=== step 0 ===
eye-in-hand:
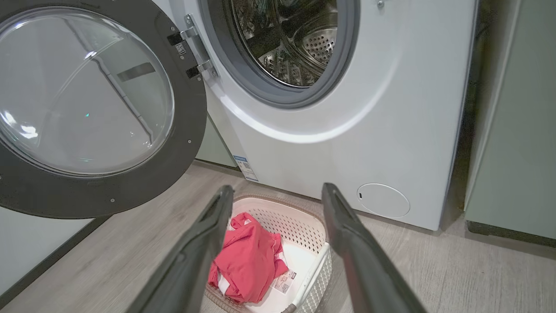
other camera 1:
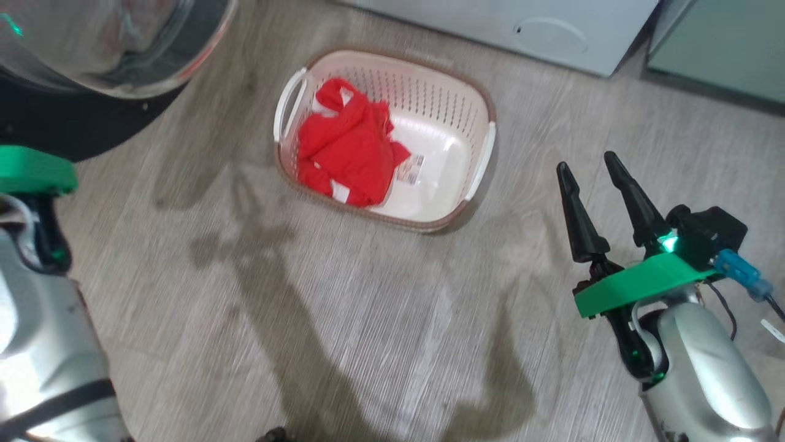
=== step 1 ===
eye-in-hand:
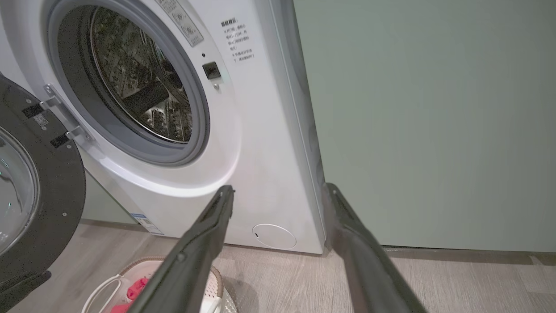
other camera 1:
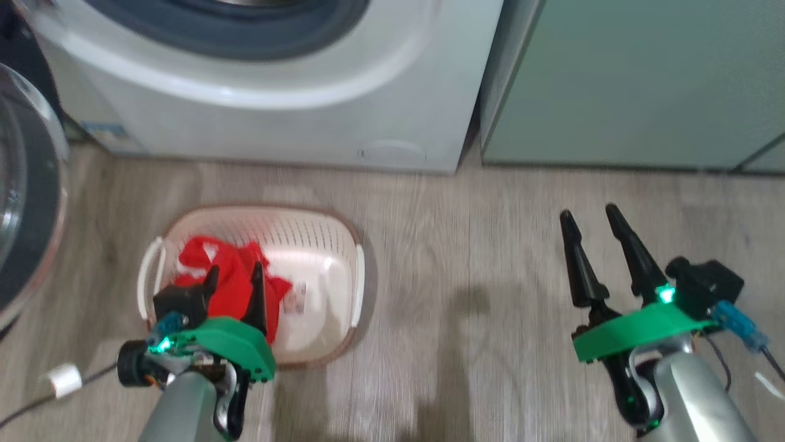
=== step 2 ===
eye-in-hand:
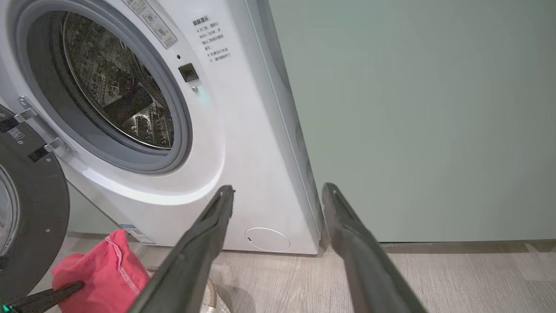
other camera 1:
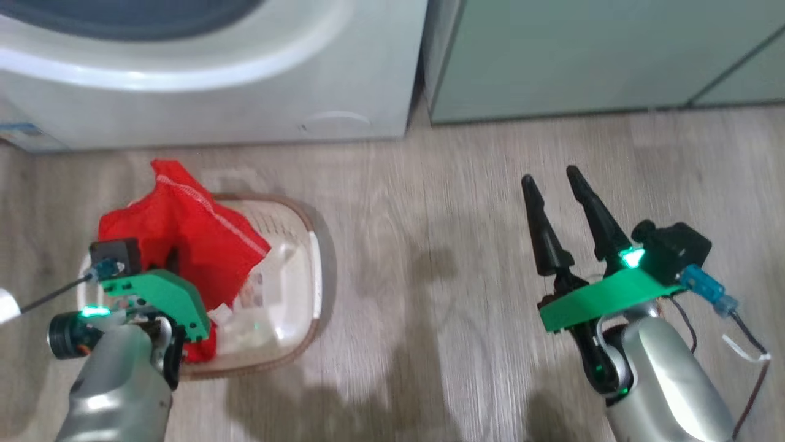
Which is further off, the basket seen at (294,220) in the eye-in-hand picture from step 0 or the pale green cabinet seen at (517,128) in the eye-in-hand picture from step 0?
basket
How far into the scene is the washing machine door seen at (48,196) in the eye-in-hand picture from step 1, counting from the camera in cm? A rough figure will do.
43
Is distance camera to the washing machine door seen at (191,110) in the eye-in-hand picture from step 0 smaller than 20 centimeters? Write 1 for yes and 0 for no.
0
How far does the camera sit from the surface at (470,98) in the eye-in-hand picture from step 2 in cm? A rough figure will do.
24
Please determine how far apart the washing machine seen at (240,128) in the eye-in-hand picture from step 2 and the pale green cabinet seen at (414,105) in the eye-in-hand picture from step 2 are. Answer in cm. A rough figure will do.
23
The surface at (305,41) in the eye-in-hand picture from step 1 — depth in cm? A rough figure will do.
25
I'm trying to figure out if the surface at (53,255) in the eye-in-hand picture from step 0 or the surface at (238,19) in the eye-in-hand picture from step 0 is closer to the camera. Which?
surface at (238,19) in the eye-in-hand picture from step 0
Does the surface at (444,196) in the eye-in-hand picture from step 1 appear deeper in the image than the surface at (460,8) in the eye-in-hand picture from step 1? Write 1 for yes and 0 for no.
1
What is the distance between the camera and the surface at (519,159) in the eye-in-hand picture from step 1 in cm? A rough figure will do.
27
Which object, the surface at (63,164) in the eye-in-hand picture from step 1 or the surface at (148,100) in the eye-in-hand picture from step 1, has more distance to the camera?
surface at (148,100) in the eye-in-hand picture from step 1
